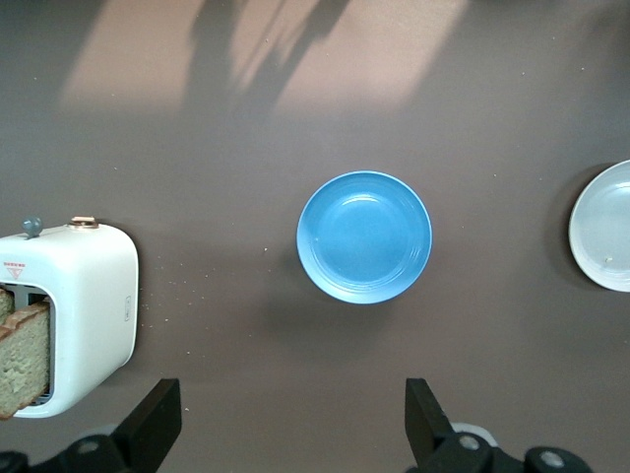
Keeping the gripper fixed, which way in the image must the toaster be moved to line up with it: left or right?

Right.

Would the bread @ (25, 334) need to be nudged right or left to be horizontally centred in the image?

Right.

Is the blue plate @ (364, 227) sitting left or right of the bread in the photo?

Right.

Which way in the image should the gripper move, vertically, to close in on the blue plate @ (364, 227)? Reply with up or down.

Up.

Up or down in the image: which way must the blue plate @ (364, 227) move to reach the bread?

Down.

